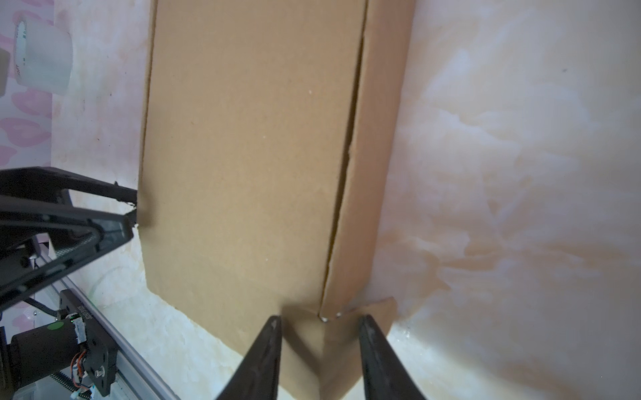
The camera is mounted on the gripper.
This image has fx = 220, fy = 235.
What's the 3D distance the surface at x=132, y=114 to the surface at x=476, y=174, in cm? 34.4cm.
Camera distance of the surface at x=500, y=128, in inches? 3.8in.
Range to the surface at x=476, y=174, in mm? 102mm.
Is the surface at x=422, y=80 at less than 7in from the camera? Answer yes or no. Yes.
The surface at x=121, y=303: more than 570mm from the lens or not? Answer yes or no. No.
